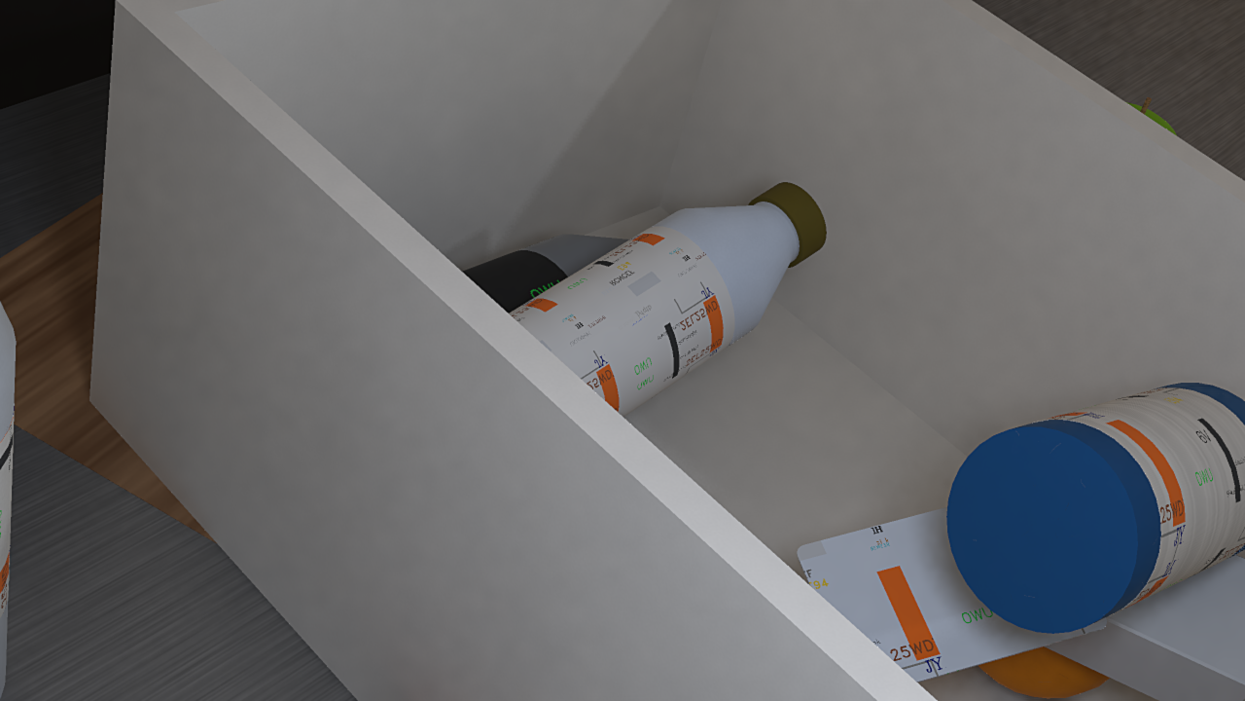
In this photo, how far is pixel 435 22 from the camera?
665 millimetres

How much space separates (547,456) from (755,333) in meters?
0.321

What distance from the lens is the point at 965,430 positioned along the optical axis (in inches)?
30.06

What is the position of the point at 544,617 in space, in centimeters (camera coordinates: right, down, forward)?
(-2.2, 7.4, 51.2)

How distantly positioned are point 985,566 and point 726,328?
171 millimetres

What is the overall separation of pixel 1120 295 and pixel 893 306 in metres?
0.110

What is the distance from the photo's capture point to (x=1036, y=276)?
713mm

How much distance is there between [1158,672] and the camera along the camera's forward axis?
1.947 feet

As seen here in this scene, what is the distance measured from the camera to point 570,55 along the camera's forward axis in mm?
734

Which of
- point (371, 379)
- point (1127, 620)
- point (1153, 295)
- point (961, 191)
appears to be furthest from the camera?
point (961, 191)

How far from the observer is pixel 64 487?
64.5 cm

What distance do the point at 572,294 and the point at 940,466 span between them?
20.0 cm

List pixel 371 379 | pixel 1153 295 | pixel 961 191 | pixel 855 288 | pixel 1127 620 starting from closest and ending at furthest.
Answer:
1. pixel 371 379
2. pixel 1127 620
3. pixel 1153 295
4. pixel 961 191
5. pixel 855 288

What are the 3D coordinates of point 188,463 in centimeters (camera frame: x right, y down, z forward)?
(-15.0, 3.9, 63.8)

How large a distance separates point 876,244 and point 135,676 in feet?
1.137

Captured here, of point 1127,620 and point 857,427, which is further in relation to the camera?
point 857,427

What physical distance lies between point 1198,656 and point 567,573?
0.216 metres

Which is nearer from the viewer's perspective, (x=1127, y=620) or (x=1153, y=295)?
(x=1127, y=620)

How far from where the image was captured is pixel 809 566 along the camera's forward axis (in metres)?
0.585

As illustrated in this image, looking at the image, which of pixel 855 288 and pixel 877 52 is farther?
pixel 855 288

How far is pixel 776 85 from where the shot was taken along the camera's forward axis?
77.8cm

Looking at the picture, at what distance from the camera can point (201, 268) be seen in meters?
0.588

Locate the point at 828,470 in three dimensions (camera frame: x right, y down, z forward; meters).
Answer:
(0.082, 0.048, 0.740)
